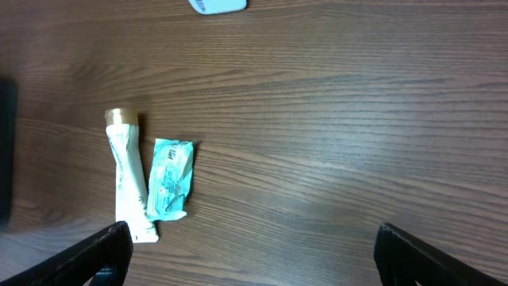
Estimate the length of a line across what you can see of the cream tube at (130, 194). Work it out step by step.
Real size ≈ 20.5 cm
Edges: (116, 109), (139, 242)
Apparent size = √((139 − 116)² + (242 − 109)²) = 135 px
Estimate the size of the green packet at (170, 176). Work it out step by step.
Real size ≈ 11.8 cm
Edges: (166, 220), (174, 139)
Apparent size = √((174 − 166)² + (220 − 139)²) = 81 px
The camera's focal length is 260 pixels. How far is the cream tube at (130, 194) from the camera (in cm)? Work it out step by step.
Depth = focal length × real size ÷ apparent size = 260 × 20.5 ÷ 135 = 39.5 cm
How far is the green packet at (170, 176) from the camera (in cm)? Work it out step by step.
Depth = focal length × real size ÷ apparent size = 260 × 11.8 ÷ 81 = 37.9 cm
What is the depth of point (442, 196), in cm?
29.2
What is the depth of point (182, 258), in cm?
38.9
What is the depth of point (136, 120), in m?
0.41
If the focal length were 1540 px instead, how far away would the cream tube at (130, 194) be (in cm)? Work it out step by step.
Depth = focal length × real size ÷ apparent size = 1540 × 20.5 ÷ 135 = 233.9 cm
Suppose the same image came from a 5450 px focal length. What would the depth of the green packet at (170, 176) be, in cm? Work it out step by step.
Depth = focal length × real size ÷ apparent size = 5450 × 11.8 ÷ 81 = 794.0 cm
